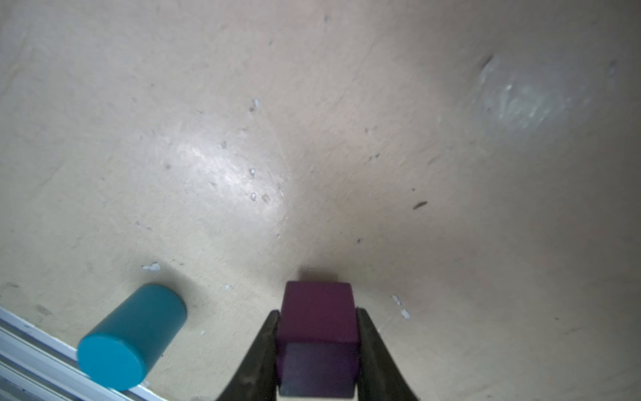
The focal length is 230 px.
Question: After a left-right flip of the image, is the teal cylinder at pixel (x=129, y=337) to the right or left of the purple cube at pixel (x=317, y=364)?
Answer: right

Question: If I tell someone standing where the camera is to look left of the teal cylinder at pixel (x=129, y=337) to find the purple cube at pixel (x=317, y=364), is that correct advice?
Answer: no

